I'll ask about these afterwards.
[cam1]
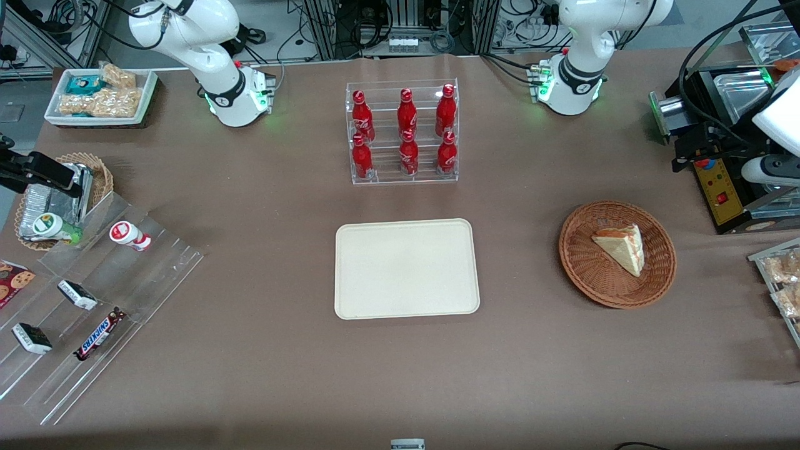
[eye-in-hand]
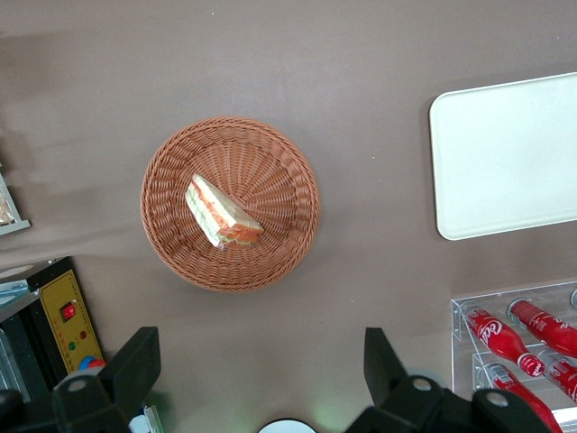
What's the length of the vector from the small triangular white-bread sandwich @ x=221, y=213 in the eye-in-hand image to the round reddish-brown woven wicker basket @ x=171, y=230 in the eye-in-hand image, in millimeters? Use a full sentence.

The small triangular white-bread sandwich @ x=221, y=213 in the eye-in-hand image and the round reddish-brown woven wicker basket @ x=171, y=230 in the eye-in-hand image sit about 142 millimeters from each other.

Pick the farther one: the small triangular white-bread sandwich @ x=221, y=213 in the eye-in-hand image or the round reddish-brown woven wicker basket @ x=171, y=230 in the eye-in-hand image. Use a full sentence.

Comparing how far the small triangular white-bread sandwich @ x=221, y=213 in the eye-in-hand image and the round reddish-brown woven wicker basket @ x=171, y=230 in the eye-in-hand image are from the camera, the farther is the round reddish-brown woven wicker basket.

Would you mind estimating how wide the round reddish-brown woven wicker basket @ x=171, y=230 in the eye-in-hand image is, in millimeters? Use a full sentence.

The true width of the round reddish-brown woven wicker basket @ x=171, y=230 in the eye-in-hand image is 292 millimeters.

